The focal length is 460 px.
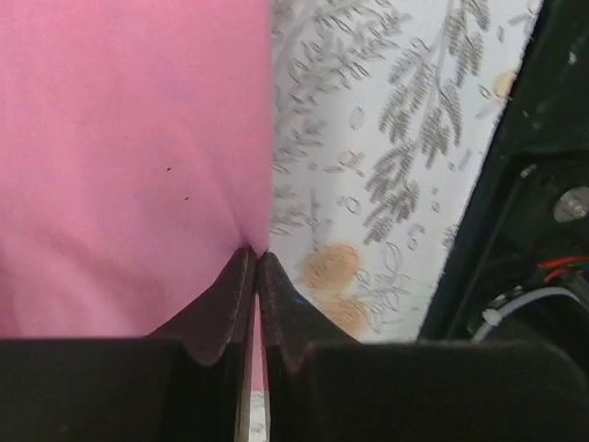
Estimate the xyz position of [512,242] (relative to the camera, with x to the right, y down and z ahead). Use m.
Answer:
(0.108, 0.011, 0.235)

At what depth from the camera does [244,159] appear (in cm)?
15.2

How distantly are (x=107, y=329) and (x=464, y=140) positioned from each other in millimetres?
161

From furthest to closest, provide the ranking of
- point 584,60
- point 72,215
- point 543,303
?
point 543,303 → point 584,60 → point 72,215

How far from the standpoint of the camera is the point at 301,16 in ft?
0.458

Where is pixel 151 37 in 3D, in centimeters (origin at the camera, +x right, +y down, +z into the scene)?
(-4.2, -5.4, 12.8)

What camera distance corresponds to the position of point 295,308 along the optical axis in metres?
0.095

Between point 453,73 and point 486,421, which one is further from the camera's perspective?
point 453,73

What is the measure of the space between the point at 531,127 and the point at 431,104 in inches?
2.18

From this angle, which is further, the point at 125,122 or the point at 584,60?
the point at 584,60

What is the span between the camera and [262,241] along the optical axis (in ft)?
0.528

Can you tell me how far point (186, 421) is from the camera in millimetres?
38

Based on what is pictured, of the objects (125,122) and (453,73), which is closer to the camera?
(125,122)

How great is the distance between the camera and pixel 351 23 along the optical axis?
0.478 feet

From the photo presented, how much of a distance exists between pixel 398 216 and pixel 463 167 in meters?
0.034

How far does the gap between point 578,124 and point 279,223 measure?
0.137 metres

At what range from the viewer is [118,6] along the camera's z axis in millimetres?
121

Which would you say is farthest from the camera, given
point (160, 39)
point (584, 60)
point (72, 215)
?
point (584, 60)

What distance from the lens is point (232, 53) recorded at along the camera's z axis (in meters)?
0.136

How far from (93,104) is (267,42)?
58 millimetres

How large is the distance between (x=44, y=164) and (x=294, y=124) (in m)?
0.086

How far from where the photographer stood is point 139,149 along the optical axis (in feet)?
0.475

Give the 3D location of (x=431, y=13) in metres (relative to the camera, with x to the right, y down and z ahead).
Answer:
(0.045, -0.069, 0.151)
